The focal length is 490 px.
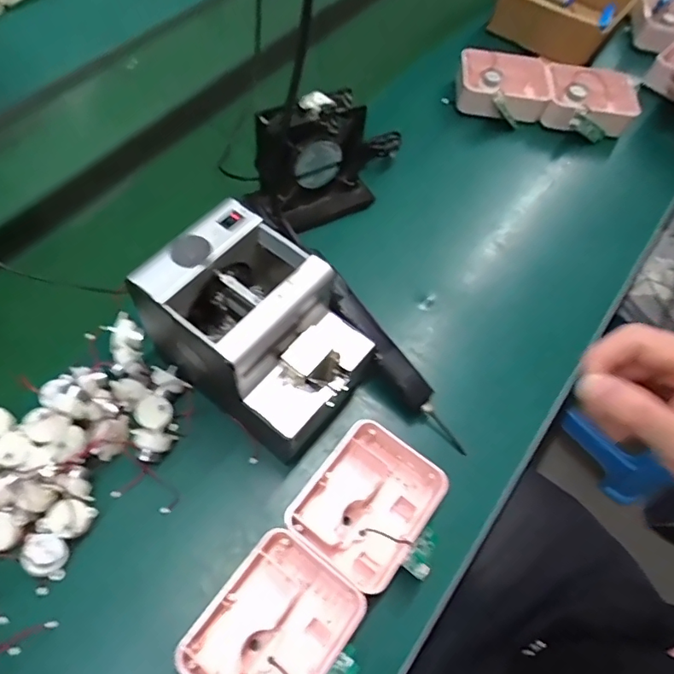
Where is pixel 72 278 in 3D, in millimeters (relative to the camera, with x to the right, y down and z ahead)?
(-461, -101, 832)

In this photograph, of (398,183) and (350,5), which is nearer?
(398,183)

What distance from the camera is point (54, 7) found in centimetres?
87.9

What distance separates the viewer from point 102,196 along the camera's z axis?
0.821 m

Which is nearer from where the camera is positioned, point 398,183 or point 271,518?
point 271,518

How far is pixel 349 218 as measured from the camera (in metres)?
0.639

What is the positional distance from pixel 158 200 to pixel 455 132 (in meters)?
0.493

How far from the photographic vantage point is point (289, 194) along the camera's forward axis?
58.8cm

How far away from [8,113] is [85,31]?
0.201 m

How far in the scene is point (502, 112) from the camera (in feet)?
2.366

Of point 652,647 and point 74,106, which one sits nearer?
point 652,647

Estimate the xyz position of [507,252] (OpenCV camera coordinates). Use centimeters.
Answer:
(21.9, -10.9, 65.2)

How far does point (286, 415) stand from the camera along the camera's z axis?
16.42 inches

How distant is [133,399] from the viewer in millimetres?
464

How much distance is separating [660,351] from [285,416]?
269 millimetres

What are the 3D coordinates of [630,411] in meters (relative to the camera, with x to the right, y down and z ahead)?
(0.160, 0.041, 0.275)

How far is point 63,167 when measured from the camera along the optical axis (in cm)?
89.2

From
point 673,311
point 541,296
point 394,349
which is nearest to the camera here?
point 394,349

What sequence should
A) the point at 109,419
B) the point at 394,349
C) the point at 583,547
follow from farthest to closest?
the point at 583,547, the point at 394,349, the point at 109,419

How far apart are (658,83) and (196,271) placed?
2.480ft

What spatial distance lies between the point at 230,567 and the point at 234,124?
0.643m

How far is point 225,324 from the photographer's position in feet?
1.608

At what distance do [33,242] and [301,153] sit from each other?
52.4 centimetres
